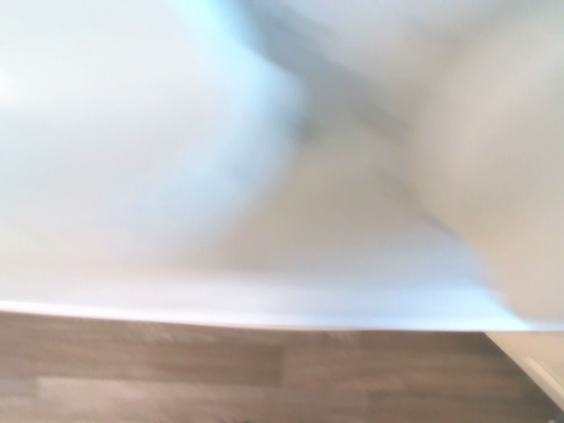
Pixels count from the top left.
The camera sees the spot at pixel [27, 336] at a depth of 0.914 metres.
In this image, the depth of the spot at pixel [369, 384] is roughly 0.915 metres.
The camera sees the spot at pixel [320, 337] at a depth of 0.923 metres.
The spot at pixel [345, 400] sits 0.911 metres from the camera.
